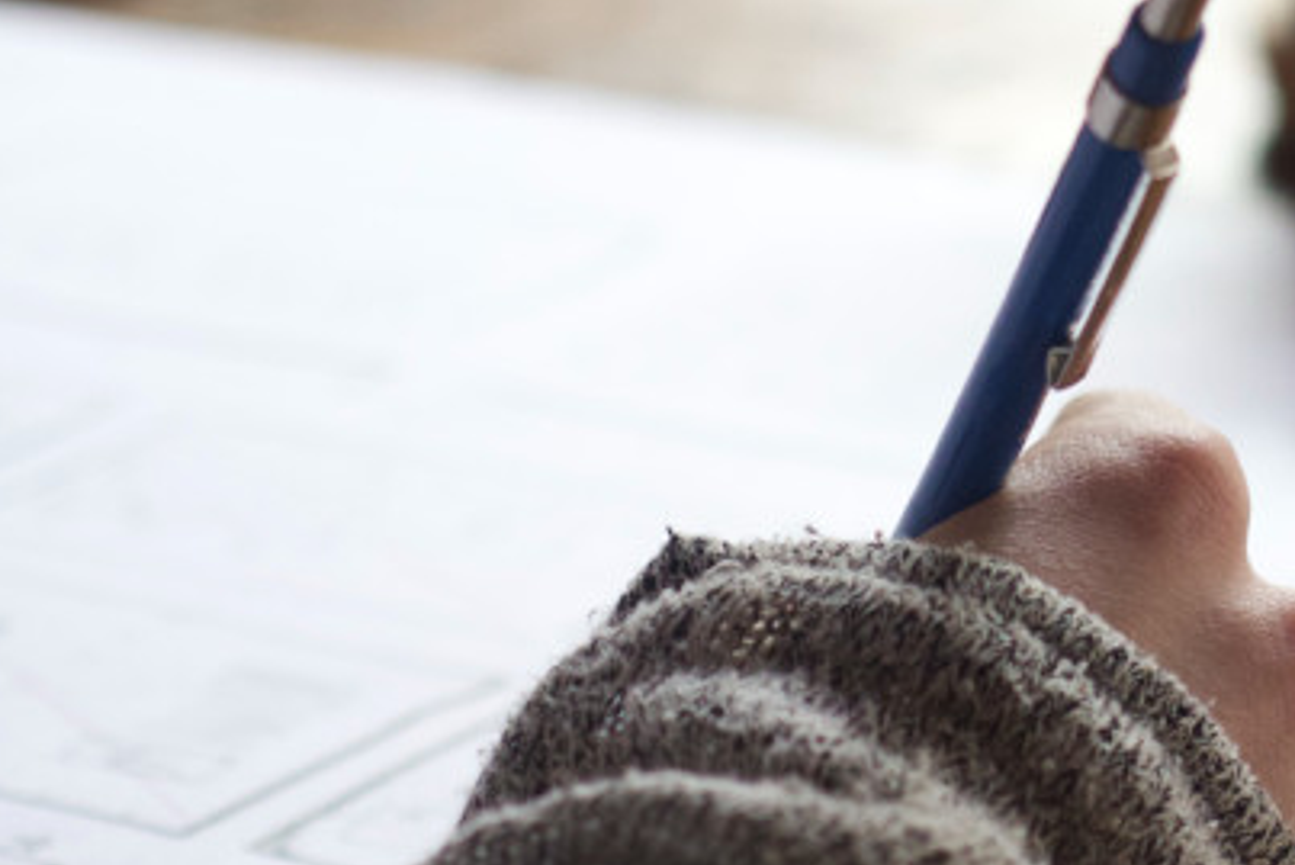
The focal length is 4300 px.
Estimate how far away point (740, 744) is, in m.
0.480
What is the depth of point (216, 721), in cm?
63.5
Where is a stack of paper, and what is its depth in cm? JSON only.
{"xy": [387, 493], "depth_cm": 73.0}
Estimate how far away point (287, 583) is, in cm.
68.8
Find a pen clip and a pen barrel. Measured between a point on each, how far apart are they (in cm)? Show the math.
Pen clip: pixel (1116, 268), depth ~ 55.0 cm
Pen barrel: pixel (1026, 332), depth ~ 54.5 cm
Gap in the image plane ~ 1.4 cm
Depth gap = 55.0 - 54.5 = 0.5 cm
Straight-line distance = sqrt(gap in the image plane**2 + depth gap**2) = sqrt(1.4**2 + 0.5**2) = 1.5 cm
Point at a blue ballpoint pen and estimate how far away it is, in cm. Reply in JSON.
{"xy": [1074, 245], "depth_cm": 54.5}
